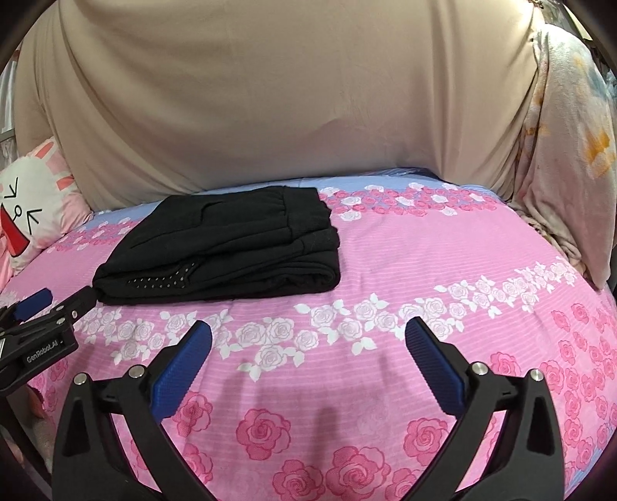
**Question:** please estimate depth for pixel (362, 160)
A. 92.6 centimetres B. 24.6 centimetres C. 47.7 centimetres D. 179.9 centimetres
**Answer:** C

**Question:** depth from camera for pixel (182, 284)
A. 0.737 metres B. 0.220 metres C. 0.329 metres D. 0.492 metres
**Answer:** B

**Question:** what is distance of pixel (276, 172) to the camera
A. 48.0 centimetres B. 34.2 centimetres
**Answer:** A

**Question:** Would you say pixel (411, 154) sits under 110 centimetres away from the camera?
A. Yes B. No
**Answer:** A

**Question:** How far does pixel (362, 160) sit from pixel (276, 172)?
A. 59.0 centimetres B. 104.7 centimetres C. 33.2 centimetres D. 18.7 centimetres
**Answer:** D

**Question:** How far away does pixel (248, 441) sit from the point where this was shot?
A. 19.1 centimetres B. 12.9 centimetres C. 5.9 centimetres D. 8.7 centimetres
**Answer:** B

